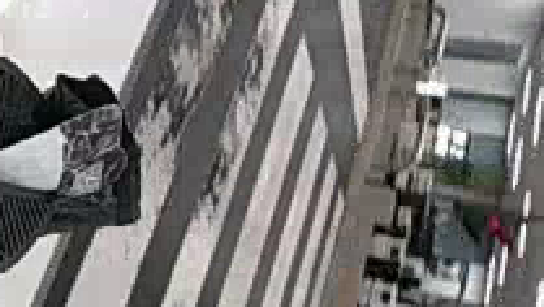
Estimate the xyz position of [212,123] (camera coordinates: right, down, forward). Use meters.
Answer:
(-0.296, -0.145, 2.739)

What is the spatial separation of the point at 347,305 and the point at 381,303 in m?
1.547

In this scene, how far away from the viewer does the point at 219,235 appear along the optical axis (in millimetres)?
3062

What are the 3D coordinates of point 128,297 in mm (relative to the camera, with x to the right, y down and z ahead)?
(-580, 583, 2233)

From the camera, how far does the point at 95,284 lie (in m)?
1.987

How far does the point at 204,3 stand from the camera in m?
2.465

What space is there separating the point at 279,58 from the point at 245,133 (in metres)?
0.604

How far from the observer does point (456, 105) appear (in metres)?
8.795

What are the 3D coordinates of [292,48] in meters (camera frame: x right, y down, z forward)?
(0.126, -0.680, 3.684)

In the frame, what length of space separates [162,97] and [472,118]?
7.365 metres

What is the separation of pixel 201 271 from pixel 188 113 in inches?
35.40

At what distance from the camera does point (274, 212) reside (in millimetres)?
3919

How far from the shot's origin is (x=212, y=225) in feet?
9.634

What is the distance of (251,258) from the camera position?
11.817 feet

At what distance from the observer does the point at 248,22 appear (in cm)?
295.2

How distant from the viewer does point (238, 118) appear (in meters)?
3.036

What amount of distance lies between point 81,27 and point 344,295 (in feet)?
20.079
